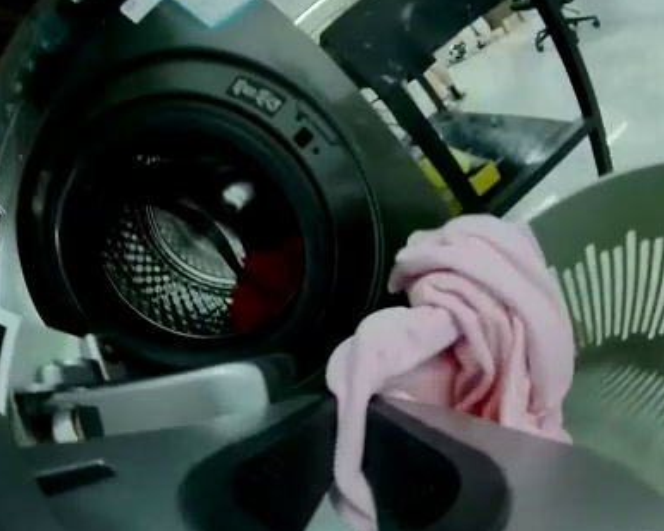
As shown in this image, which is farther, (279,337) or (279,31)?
(279,337)

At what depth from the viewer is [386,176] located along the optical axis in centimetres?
29.8

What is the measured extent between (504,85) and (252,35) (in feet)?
7.78

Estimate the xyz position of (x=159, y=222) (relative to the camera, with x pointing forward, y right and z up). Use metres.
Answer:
(0.651, -0.480, 0.118)

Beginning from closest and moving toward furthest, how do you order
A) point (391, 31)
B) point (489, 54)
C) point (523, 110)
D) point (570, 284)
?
1. point (570, 284)
2. point (391, 31)
3. point (523, 110)
4. point (489, 54)

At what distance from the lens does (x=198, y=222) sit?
0.69 m

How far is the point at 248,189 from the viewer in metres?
0.70

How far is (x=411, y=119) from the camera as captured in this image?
426 millimetres

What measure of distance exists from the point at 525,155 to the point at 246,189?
76.4 cm

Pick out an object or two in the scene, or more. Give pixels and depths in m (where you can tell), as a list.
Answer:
- black-legged table (491,16)
- pink garment (465,325)
- washing machine drum (190,256): 0.710 m

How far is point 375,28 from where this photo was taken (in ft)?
1.06

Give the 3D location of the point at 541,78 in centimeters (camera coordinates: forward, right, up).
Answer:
(125.3, 145.8, 136.0)

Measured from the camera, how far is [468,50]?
8.957 ft

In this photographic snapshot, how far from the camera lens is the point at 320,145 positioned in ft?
0.90

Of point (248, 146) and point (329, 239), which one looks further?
point (329, 239)

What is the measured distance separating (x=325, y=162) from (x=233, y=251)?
545 millimetres

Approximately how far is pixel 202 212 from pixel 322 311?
1.691ft

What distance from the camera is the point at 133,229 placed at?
610 mm
